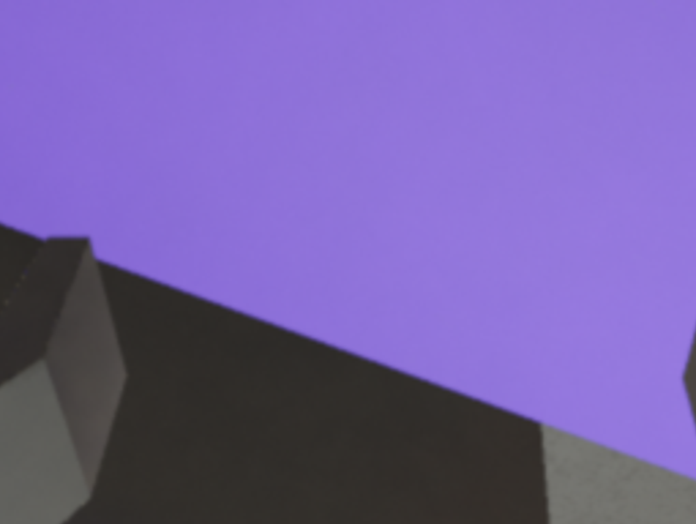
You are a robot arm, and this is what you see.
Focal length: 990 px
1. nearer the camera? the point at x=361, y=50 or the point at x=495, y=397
the point at x=361, y=50
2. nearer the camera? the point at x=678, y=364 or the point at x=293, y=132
the point at x=293, y=132
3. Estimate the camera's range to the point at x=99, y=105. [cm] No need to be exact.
47 cm
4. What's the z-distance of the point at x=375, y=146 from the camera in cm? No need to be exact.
47 cm
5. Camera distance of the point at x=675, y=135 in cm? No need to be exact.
45 cm
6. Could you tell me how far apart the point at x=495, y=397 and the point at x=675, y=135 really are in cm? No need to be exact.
19 cm
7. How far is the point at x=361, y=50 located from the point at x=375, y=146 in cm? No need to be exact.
5 cm
